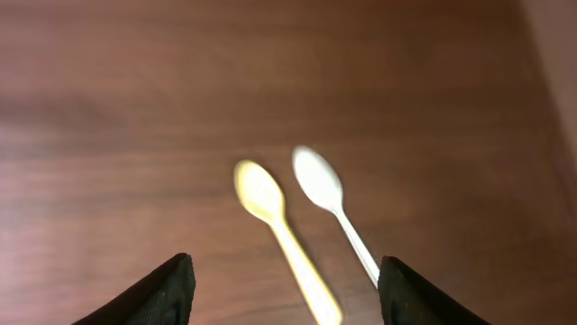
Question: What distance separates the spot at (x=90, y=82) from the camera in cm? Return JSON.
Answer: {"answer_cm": 24.4}

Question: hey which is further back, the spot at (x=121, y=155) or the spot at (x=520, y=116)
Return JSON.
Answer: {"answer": "spot at (x=520, y=116)"}

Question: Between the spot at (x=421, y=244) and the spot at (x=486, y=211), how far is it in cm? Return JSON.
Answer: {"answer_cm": 8.8}

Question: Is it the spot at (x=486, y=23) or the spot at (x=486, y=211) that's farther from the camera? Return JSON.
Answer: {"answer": "spot at (x=486, y=23)"}

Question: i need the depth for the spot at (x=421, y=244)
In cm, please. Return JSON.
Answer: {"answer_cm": 28.4}

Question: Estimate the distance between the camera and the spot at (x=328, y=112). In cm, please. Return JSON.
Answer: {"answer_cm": 28.8}

